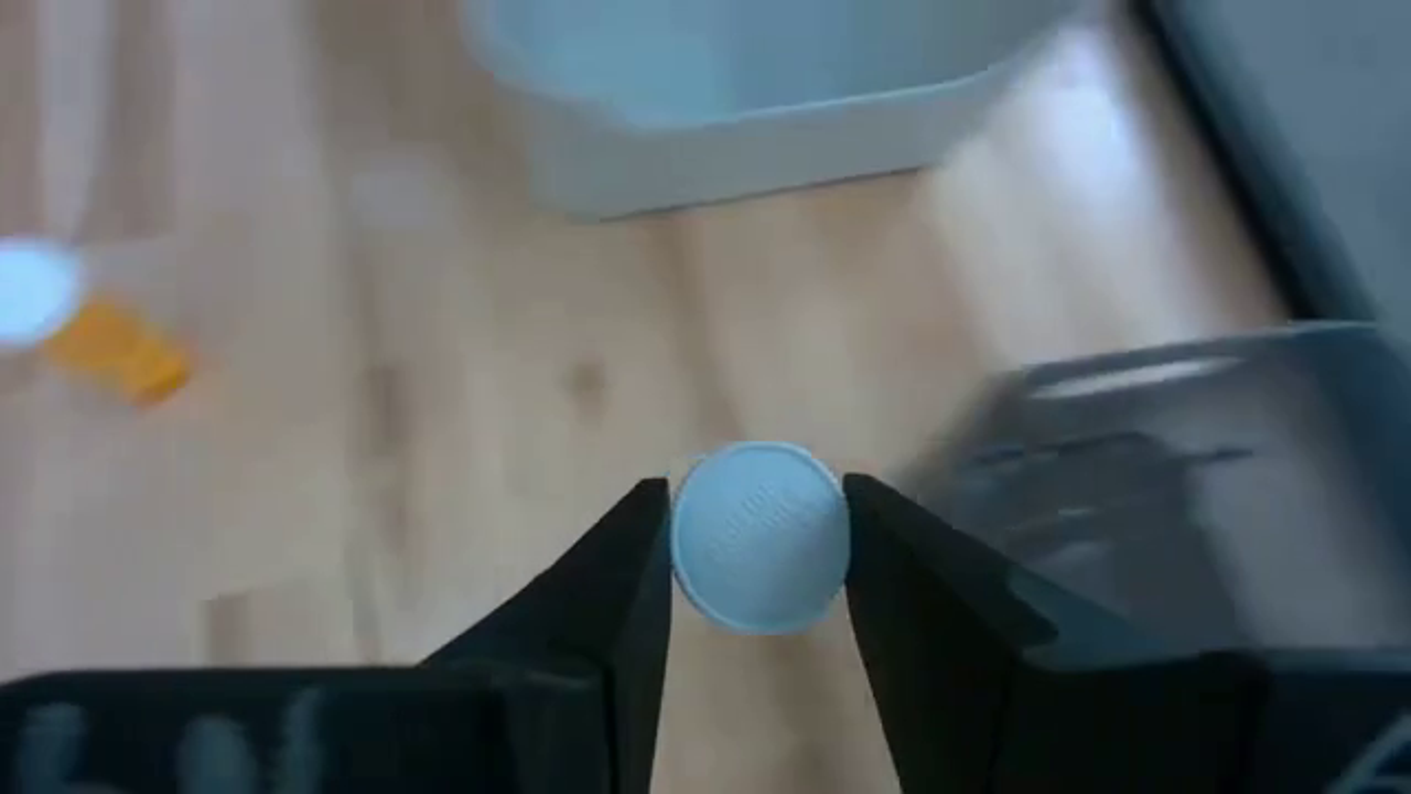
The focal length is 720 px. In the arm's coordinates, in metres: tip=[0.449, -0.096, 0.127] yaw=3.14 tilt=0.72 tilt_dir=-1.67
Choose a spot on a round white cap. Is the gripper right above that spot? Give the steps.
Round white cap: at (757, 537)
Going straight down, the gripper lands at: (770, 515)
Offset right in the image ≈ -0.004 m
Offset up in the image ≈ -0.005 m
Image right, in the arm's axes = (cos(yaw), sin(yaw)) = (cos(3.14), sin(3.14)) = (-1.000, 0.002)
Image up, in the arm's axes = (-sin(yaw), cos(yaw)) = (-0.002, -1.000)
Move = offset right · image right + offset up · image up = -0.004 · (-1.000, 0.002) + (-0.005) · (-0.002, -1.000) = (0.004, 0.005) m
Target = tip + move = (0.449, -0.096) + (0.004, 0.005) = (0.453, -0.091) m
Length of the move = √(0.004² + 0.005²) = 0.006 m
Lined up (within 0.02 m)? 0.006 < 0.02, so yes
